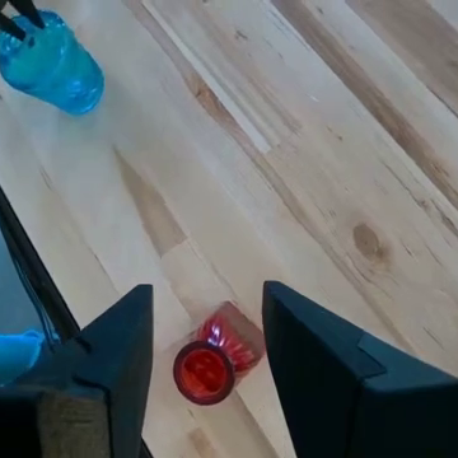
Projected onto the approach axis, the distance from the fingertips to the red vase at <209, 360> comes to 0.11 m.
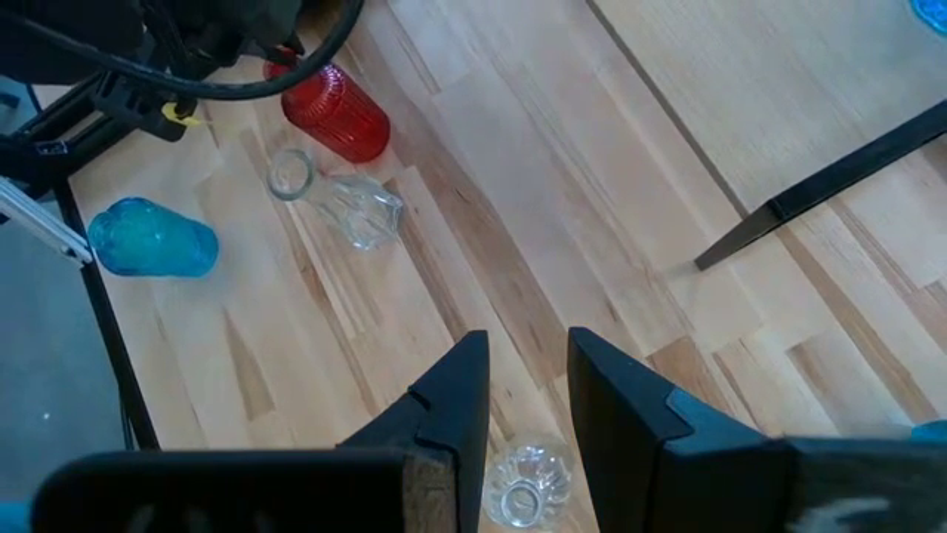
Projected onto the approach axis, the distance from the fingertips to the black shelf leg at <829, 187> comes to 0.11 m.
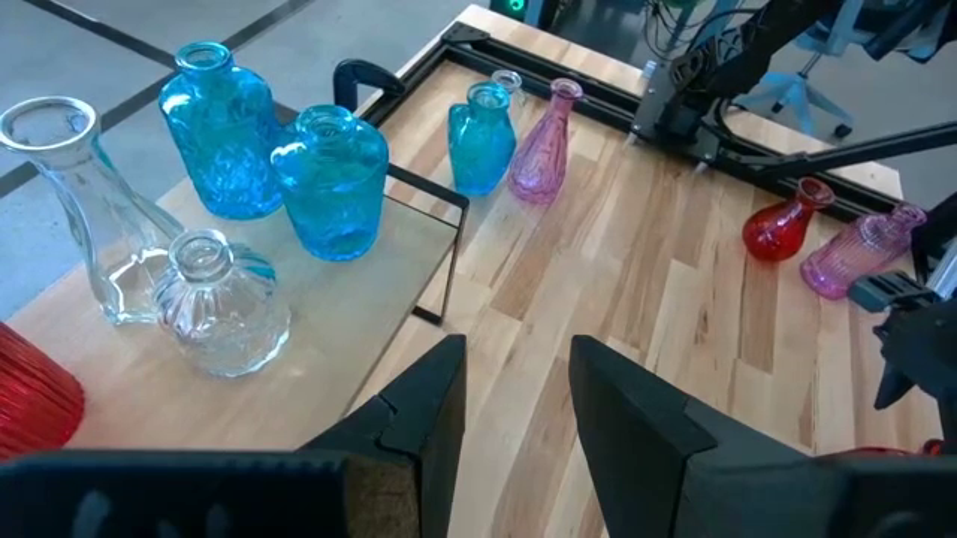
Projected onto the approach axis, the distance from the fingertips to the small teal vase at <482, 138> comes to 0.44 m.
